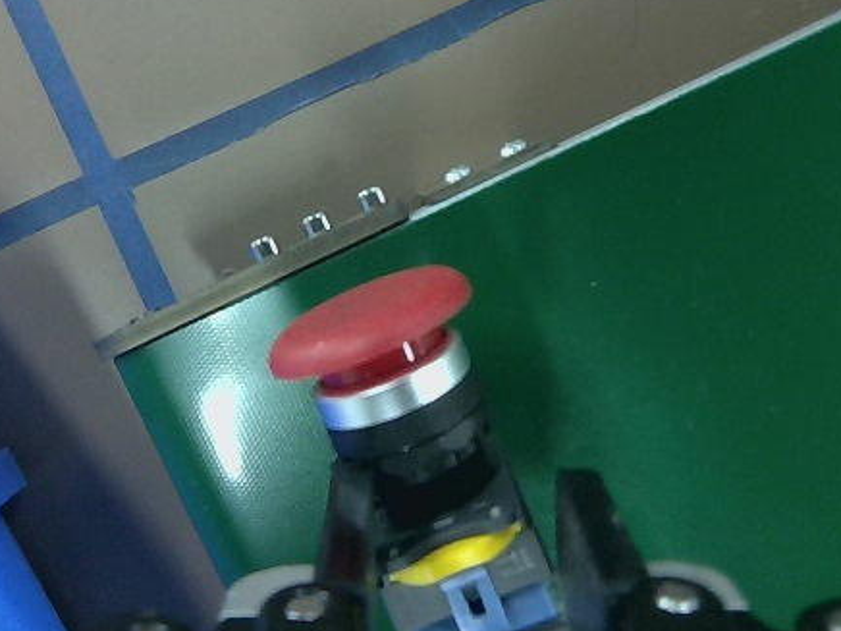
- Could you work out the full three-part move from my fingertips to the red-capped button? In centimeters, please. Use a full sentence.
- The hand-frame displacement from the fingertips to the red-capped button is 1.6 centimetres left, 3.6 centimetres up and 0.6 centimetres back.
